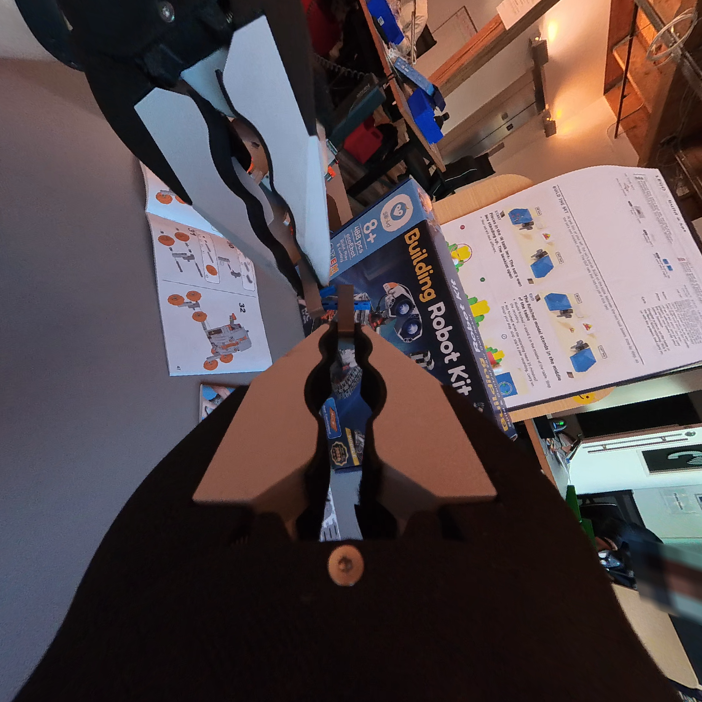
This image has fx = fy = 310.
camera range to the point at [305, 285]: 6.1 in
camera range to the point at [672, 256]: 16.2 in
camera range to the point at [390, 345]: 4.5 in
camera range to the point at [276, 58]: 4.6 in
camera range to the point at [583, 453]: 129.0 in
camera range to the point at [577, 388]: 15.0 in
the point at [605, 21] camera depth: 180.4 in
